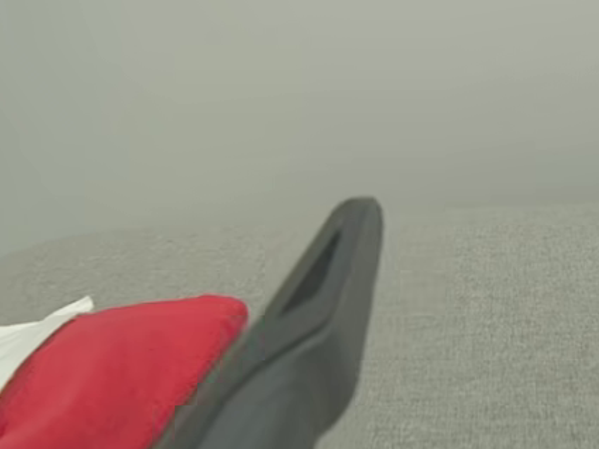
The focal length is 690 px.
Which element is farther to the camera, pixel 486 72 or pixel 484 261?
pixel 486 72

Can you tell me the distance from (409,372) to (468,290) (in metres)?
0.062

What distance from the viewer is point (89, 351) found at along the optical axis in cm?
31.1

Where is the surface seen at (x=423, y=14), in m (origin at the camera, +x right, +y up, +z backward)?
(0.111, 0.197, -0.641)

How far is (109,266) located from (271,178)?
350mm

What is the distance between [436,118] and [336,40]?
0.123 meters

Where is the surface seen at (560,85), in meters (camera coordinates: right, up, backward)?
(0.244, 0.134, -0.630)

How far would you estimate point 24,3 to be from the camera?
765 millimetres

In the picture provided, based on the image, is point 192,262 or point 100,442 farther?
point 192,262

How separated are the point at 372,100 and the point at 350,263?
62.8 centimetres

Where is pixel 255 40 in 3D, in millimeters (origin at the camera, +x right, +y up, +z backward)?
(-41, 179, -708)

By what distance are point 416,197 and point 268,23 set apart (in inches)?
9.01

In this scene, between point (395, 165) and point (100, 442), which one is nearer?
point (100, 442)

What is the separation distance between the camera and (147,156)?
0.816 metres

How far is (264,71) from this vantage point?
0.722 metres

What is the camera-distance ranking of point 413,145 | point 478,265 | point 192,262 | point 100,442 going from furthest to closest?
1. point 413,145
2. point 192,262
3. point 478,265
4. point 100,442

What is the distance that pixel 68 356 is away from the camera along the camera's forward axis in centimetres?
31.0

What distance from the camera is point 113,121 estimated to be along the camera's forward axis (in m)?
0.805

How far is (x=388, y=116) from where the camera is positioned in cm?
70.5

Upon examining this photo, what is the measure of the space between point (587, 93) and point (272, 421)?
63.2 cm

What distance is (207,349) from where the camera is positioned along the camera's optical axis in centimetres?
31.5

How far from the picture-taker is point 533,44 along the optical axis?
0.619 metres

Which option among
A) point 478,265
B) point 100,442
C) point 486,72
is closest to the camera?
point 100,442
